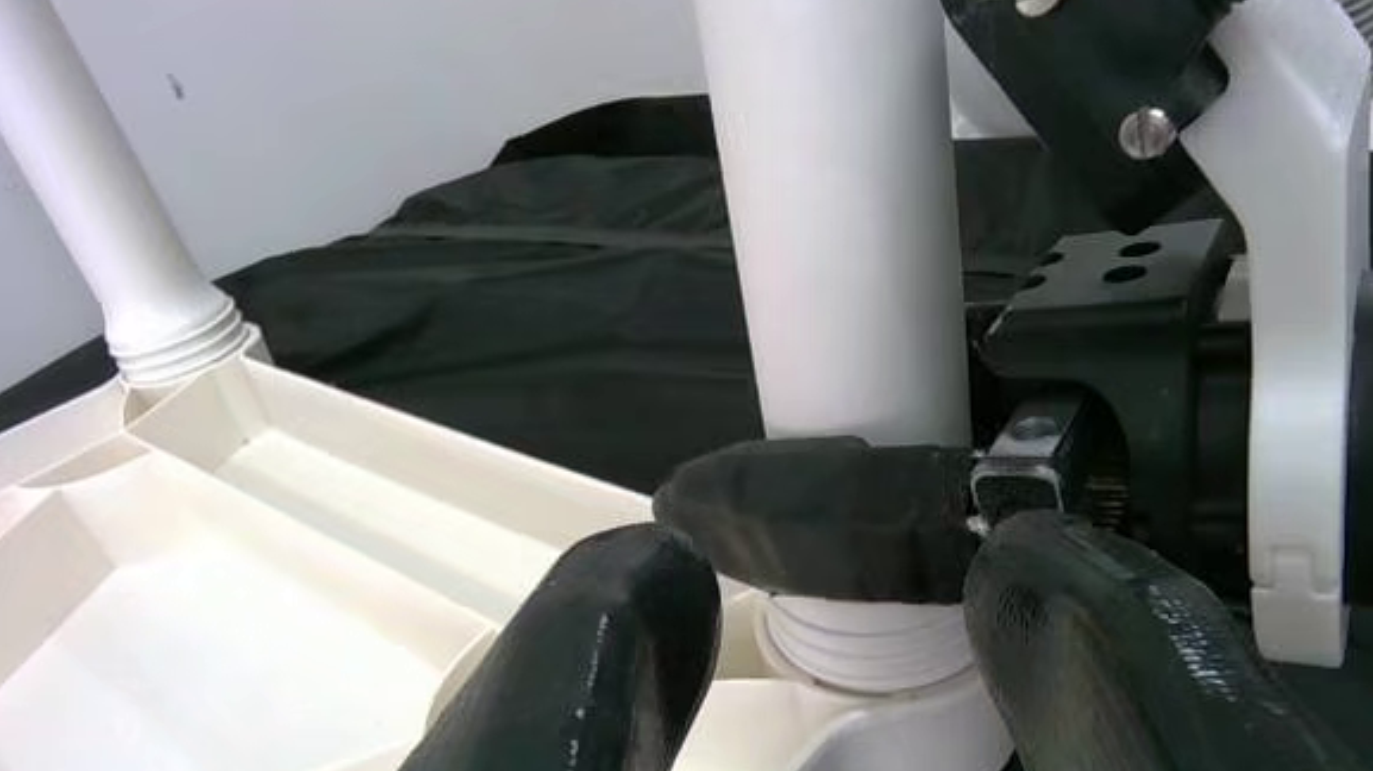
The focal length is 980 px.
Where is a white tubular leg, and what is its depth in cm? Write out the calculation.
Position in the image: (170, 324)
Endpoints: (29, 182), (119, 133)
Apparent size = sqrt((119 - 29)^2 + (182 - 133)^2) = 102 px
True size ≈ 3.4 cm
Depth = focal length * true size / apparent size = 980 * 3.4 / 102 = 32.7 cm
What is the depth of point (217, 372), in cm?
36.3
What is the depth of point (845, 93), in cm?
13.6
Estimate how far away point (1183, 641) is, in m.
0.07
